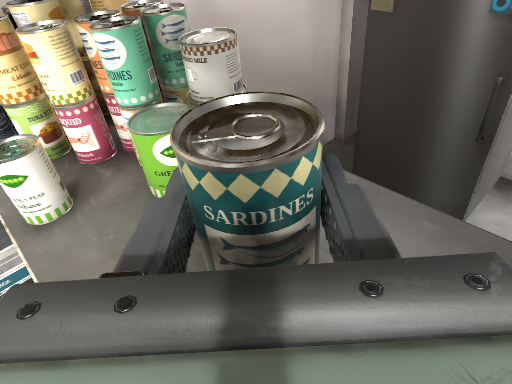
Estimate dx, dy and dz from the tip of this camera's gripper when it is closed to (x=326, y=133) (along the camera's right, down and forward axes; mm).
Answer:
(470, -384, 2142)

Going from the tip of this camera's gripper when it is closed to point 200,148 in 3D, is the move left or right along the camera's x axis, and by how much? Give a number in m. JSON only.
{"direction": "left", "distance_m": 0.019}

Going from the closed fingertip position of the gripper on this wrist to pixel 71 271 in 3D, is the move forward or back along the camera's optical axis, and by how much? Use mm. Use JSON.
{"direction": "forward", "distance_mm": 165}

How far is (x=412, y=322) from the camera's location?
0.062 metres

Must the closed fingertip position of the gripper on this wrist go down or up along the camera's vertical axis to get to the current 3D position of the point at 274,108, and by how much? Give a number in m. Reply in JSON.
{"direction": "up", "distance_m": 0.026}

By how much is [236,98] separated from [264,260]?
6.6cm

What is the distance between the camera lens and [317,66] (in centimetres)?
195.4

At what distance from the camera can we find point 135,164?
469 mm

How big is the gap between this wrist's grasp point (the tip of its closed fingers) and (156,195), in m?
0.266

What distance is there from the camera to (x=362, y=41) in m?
2.033

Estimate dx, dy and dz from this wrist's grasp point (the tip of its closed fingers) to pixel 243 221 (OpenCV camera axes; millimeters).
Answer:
(-4, 16, -50)

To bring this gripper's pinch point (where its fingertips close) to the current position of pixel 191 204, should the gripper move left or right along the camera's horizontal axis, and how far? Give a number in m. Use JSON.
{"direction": "left", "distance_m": 0.024}

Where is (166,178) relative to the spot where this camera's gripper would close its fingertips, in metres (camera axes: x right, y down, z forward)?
(-0.098, -0.008, 0.214)

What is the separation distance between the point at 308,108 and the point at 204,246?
0.067 meters

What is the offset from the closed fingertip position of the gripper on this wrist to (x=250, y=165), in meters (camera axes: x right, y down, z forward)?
(-0.002, -0.001, -0.064)

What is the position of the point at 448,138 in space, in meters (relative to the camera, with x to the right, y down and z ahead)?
(0.790, -0.220, 1.418)

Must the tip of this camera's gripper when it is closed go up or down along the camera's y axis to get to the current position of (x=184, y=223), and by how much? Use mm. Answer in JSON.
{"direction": "down", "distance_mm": 18}

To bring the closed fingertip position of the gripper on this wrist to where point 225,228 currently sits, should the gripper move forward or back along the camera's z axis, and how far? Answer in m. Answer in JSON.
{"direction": "back", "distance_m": 0.046}

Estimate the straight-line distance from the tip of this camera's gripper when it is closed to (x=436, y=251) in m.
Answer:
0.223

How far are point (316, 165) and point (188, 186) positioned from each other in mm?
44
